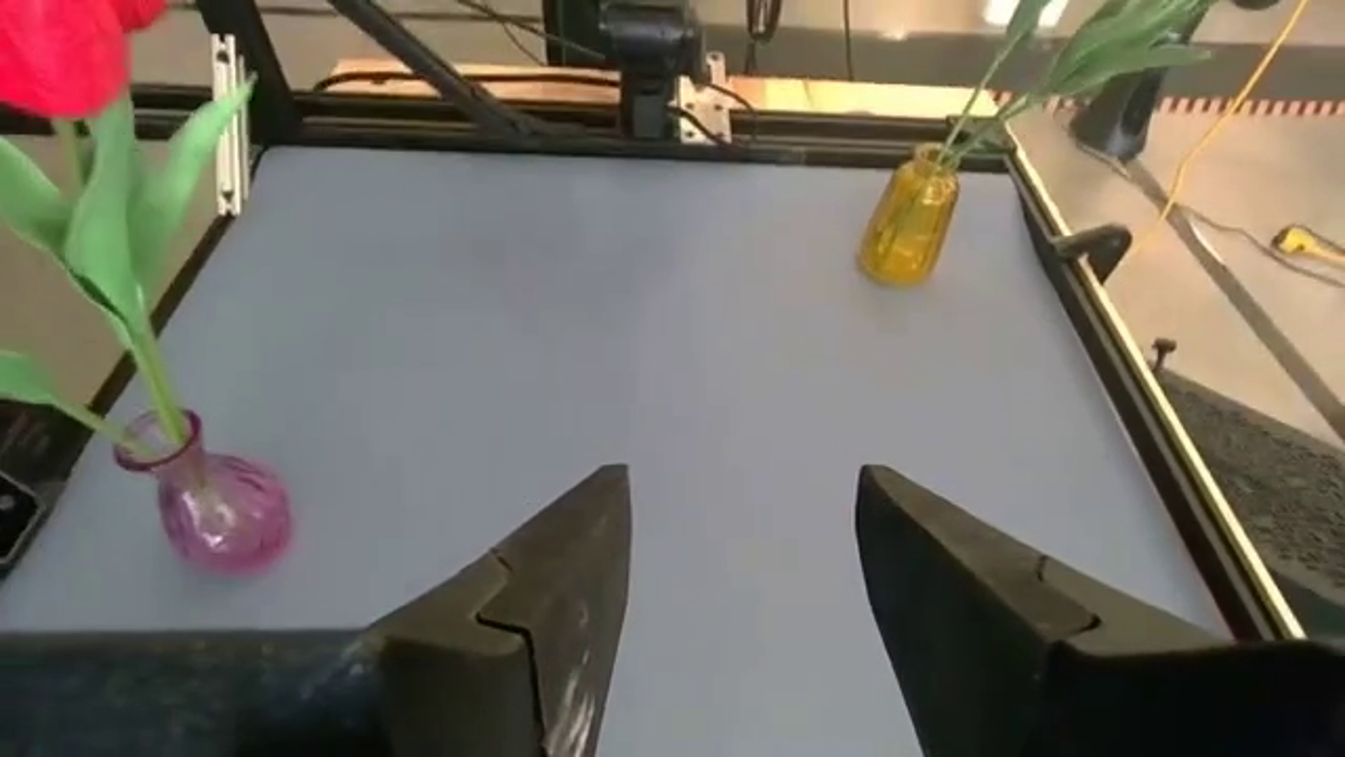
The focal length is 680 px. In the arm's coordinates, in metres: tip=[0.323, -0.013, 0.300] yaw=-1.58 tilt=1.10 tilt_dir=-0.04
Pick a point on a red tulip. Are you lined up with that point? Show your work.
Red tulip: at (64, 34)
Where the gripper would land if lowered straight down: below the picture
Gap right in the picture ≈ -0.166 m
Gap up in the picture ≈ 0.119 m
Picture right, in the arm's axes = (cos(yaw), sin(yaw)) = (cos(-1.58), sin(-1.58)) = (-0.009, -1.000)
Picture up, in the arm's axes = (-sin(yaw), cos(yaw)) = (1.000, -0.009)
Move = gap right * picture right + gap up * picture up = -0.166 * (-0.009, -1.000) + 0.119 * (1.000, -0.009) = (0.120, 0.165) m
Target = tip + move = (0.323, -0.013) + (0.120, 0.165) = (0.443, 0.152) m
Length of the move = sqrt(0.120^2 + 0.165^2) = 0.204 m
Lined up (within 0.02 m)? 0.204 >= 0.02, so no
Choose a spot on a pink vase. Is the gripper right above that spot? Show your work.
Pink vase: at (221, 495)
Where the gripper would land if lowered straight down: below the picture
Gap right in the picture ≈ -0.241 m
Gap up in the picture ≈ 0.137 m
Picture right, in the arm's axes = (cos(yaw), sin(yaw)) = (cos(-1.58), sin(-1.58)) = (-0.009, -1.000)
Picture up, in the arm's axes = (-sin(yaw), cos(yaw)) = (1.000, -0.009)
Move = gap right * picture right + gap up * picture up = -0.241 * (-0.009, -1.000) + 0.137 * (1.000, -0.009) = (0.139, 0.240) m
Target = tip + move = (0.323, -0.013) + (0.139, 0.240) = (0.462, 0.227) m
Length of the move = sqrt(0.139^2 + 0.240^2) = 0.277 m
Lined up (within 0.02 m)? 0.277 >= 0.02, so no
